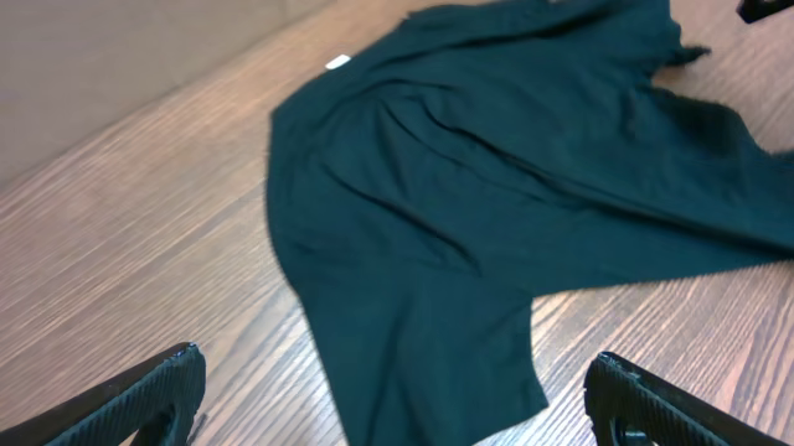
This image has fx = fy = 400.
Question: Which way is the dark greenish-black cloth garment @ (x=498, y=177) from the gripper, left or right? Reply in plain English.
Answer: To line up with the dark greenish-black cloth garment @ (x=498, y=177), the gripper must shift right.

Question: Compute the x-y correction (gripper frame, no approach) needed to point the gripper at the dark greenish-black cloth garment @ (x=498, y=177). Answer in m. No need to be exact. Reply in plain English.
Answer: In the tool frame, pointing the fingers straight at the dark greenish-black cloth garment @ (x=498, y=177) calls for a shift of 0.09 m right and 0.05 m down.

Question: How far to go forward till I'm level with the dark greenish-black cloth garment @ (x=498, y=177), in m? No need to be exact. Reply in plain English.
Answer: The axial distance from the jaws to the dark greenish-black cloth garment @ (x=498, y=177) is 0.28 m.

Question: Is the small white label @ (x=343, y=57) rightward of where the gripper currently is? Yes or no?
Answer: no

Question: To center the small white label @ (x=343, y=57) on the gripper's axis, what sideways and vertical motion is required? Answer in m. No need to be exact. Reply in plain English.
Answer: To center the small white label @ (x=343, y=57) on the tool axis, the gripper moves 0.06 m left and 0.04 m up.

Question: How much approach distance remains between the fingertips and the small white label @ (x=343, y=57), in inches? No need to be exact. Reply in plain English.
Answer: The approach depth from the fingertips to the small white label @ (x=343, y=57) is about 16 in.

